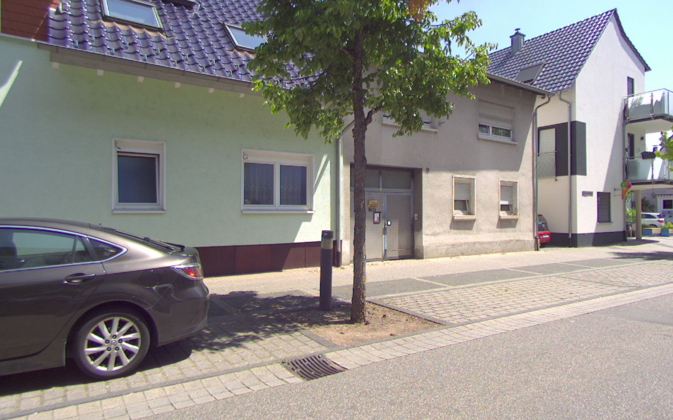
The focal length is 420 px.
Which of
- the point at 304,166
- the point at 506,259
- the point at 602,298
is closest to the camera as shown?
the point at 602,298

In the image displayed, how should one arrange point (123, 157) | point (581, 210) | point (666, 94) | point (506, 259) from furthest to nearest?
point (666, 94) > point (581, 210) > point (506, 259) > point (123, 157)

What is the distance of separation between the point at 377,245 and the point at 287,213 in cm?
350

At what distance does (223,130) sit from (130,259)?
5887mm

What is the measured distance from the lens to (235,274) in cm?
940

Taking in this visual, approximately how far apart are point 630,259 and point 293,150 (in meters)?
11.1

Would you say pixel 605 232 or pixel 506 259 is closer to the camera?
pixel 506 259

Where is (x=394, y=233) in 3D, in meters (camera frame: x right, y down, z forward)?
(1.77, 0.70, 13.05)

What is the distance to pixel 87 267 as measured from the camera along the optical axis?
12.0 ft

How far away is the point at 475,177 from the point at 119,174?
11402mm

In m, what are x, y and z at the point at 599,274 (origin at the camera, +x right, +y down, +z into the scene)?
(6.24, 1.48, 10.30)

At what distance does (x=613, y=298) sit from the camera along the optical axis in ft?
25.4

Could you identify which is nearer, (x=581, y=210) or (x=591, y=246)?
(x=591, y=246)

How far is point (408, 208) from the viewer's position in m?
13.4

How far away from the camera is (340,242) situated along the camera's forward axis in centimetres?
1137

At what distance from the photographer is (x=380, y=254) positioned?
505 inches

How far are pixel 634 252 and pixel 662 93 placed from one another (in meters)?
9.52

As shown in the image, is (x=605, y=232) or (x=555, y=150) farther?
(x=605, y=232)

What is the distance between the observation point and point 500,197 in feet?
52.7

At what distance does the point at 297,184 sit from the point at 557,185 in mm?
13822

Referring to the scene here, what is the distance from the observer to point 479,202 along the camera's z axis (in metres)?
15.1

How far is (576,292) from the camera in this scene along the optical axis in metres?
8.11

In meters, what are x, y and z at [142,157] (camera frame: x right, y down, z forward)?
(-4.13, -1.06, 8.63)
